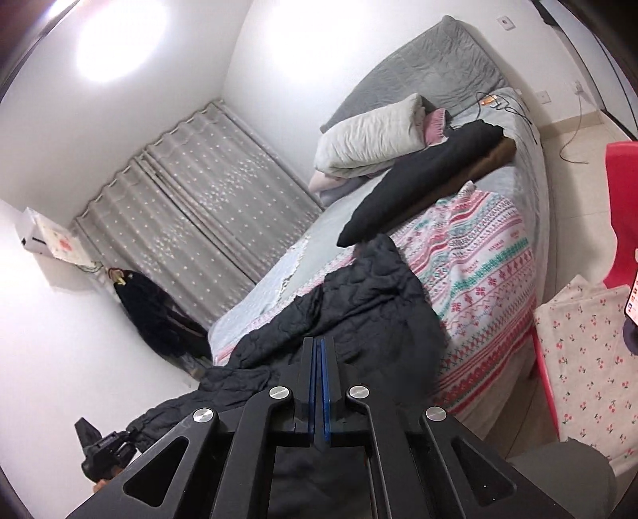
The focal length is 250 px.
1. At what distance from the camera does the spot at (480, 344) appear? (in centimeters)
About 28.3 centimeters.
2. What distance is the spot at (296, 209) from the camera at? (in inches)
About 128.5 inches.
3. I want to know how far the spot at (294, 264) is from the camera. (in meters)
About 1.443 meters.
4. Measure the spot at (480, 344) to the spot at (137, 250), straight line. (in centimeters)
About 318.2 centimeters.
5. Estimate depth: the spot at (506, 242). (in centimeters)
About 35.6 centimeters.
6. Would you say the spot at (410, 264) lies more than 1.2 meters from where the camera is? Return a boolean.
False
